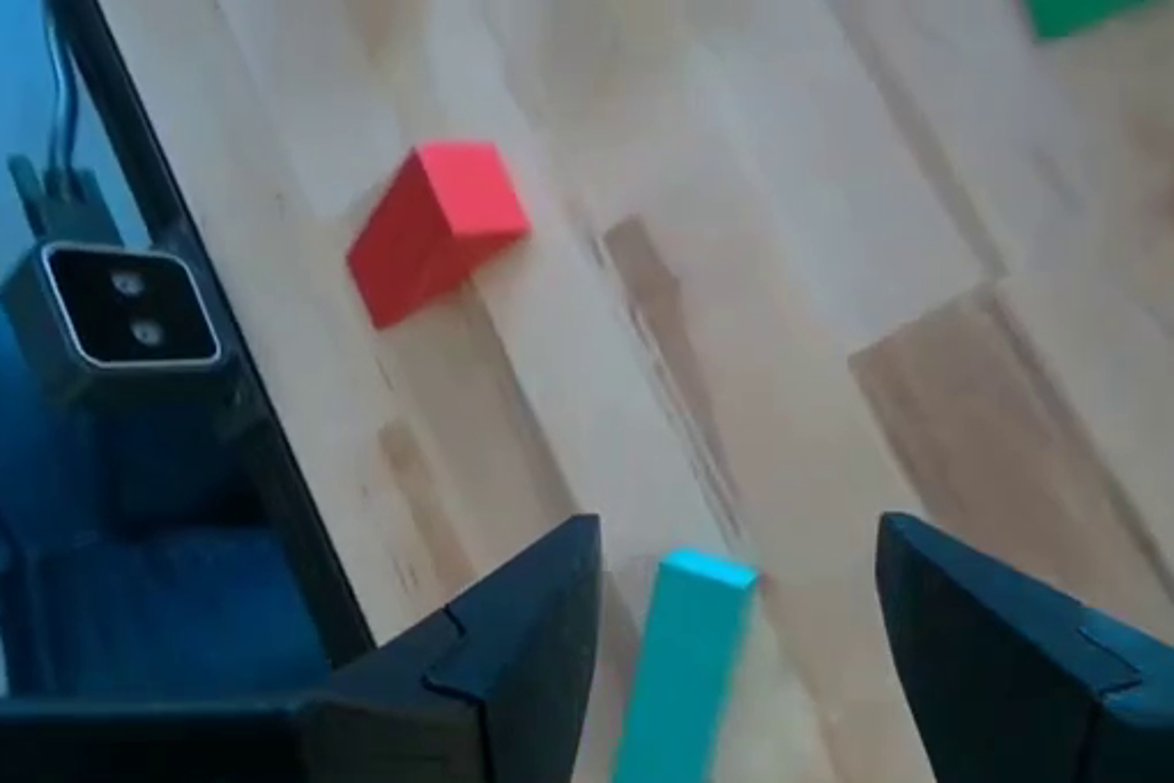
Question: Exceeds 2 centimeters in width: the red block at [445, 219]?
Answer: Yes

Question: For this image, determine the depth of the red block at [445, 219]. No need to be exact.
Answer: 20 centimeters

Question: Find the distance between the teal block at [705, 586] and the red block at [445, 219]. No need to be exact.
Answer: 12 centimeters

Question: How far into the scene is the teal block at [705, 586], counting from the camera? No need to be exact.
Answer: 20 centimeters

